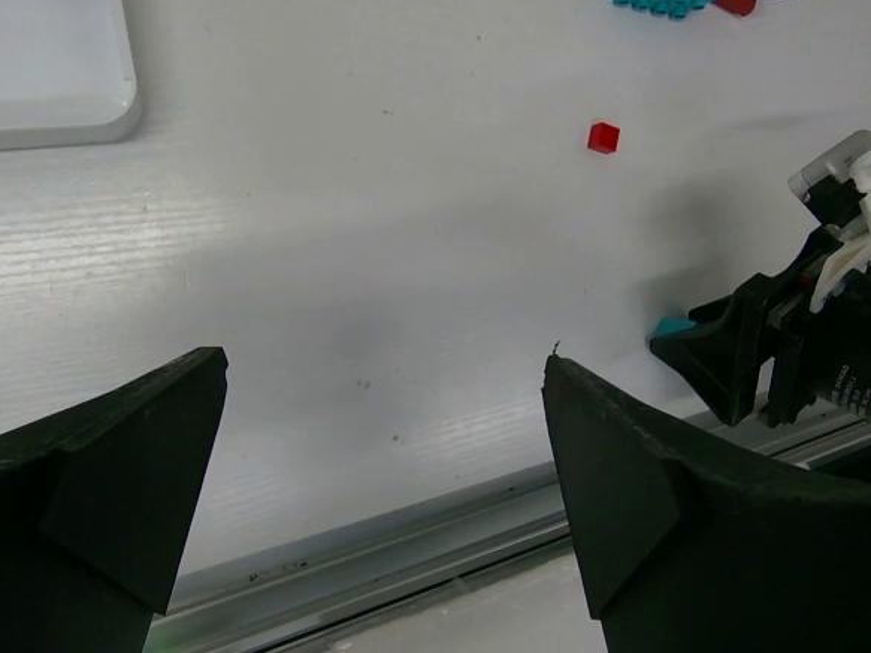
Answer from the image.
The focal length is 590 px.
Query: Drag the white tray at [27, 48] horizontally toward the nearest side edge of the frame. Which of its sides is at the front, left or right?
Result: left
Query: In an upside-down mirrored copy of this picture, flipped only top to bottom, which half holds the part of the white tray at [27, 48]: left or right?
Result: left
